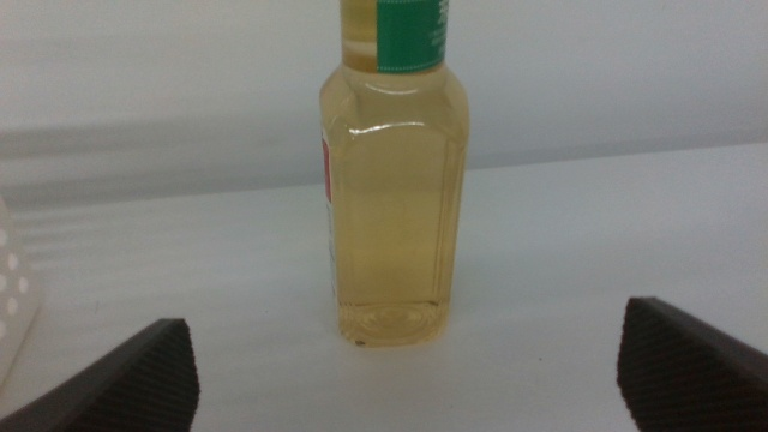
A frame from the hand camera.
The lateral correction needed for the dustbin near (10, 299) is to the left.
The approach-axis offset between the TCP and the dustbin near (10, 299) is 14.1 centimetres.
